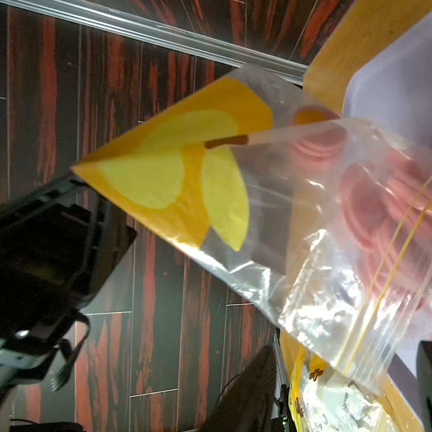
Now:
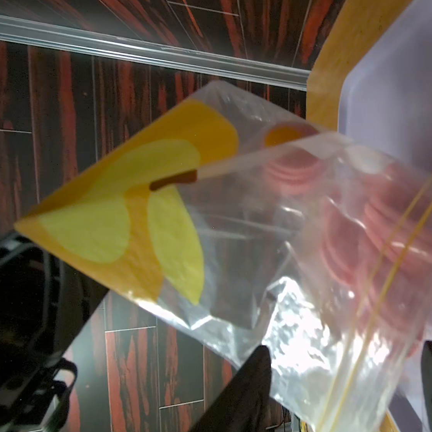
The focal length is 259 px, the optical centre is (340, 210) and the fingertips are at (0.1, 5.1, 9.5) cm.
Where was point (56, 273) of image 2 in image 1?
[101, 218]
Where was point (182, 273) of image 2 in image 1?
[227, 222]
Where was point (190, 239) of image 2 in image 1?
[238, 193]
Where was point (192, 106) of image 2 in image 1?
[230, 84]
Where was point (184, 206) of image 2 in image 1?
[236, 163]
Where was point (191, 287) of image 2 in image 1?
[234, 235]
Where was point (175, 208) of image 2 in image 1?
[227, 165]
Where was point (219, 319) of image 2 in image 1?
[258, 264]
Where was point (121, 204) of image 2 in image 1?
[177, 158]
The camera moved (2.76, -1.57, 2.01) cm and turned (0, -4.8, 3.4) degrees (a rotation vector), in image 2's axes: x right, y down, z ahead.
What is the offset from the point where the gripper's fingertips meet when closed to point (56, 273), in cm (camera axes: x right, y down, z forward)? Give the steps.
In image 1: (101, 218)
Lens distortion: small
With the camera's turn undone = (101, 218) rotated by (0, 4.8, -3.4) degrees = (139, 230)
Shift in x = 139 − 56 = 83 px
Pixels from centre = 139 − 340 = -201 px
Depth = (focal length × move right − pixels from centre × move ahead) / shift = (259 × 2.76 − (-201) × 2.01) / 83 = (714.84 − (-404.01)) / 83 = 1118.85 / 83 = 13.5 cm
Right of the camera ≈ -14.9 cm
Down from the camera ≈ 3.1 cm
From the fingertips = (right, down, depth) − fingertips = (-14.9, 3.1, 13.5) − (0.1, 5.1, 9.5) = (-15.0, -2.0, 4.0) cm
Between the fingers? no
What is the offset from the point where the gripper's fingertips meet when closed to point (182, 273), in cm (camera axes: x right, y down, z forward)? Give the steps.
In image 1: (227, 222)
Lens distortion: small
With the camera's turn undone = (227, 222) rotated by (0, 4.8, -3.4) degrees = (253, 227)
Shift in x = 253 − 182 = 71 px
Pixels from centre = 253 − 340 = -87 px
Depth = (focal length × move right − pixels from centre × move ahead) / shift = (259 × 2.76 − (-87) × 2.01) / 71 = (714.84 − (-174.87)) / 71 = 889.71 / 71 = 12.5 cm
Right of the camera ≈ -7.7 cm
Down from the camera ≈ 2.8 cm
From the fingertips = (right, down, depth) − fingertips = (-7.7, 2.8, 12.5) − (0.1, 5.1, 9.5) = (-7.8, -2.3, 3.0) cm
Between the fingers? no
